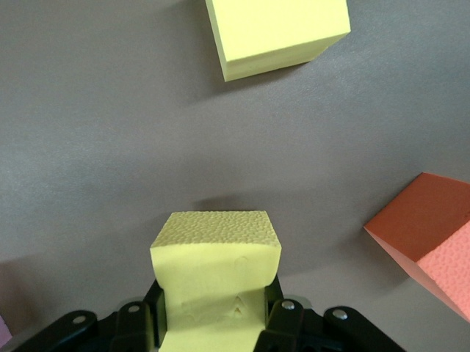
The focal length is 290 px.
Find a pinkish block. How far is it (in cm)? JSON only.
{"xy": [421, 227], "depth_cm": 16.9}
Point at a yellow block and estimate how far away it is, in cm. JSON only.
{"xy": [216, 258], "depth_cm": 13.1}
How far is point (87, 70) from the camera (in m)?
0.187
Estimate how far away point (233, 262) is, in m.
0.131
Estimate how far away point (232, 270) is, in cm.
13.2
